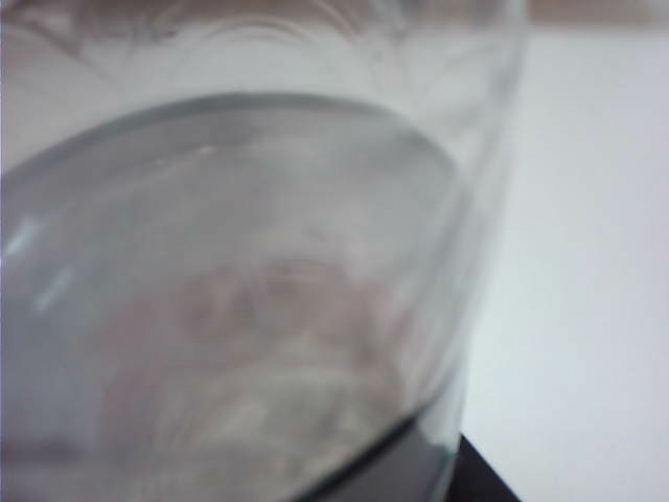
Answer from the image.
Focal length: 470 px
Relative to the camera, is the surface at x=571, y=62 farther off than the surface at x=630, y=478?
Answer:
yes
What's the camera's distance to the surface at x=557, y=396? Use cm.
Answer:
17.5
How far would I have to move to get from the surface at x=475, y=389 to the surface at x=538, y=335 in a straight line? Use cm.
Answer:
3.8
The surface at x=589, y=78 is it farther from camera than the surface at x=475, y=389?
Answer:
yes
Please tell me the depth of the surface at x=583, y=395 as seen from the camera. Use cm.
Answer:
17.4
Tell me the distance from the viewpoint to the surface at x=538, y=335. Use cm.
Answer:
19.3
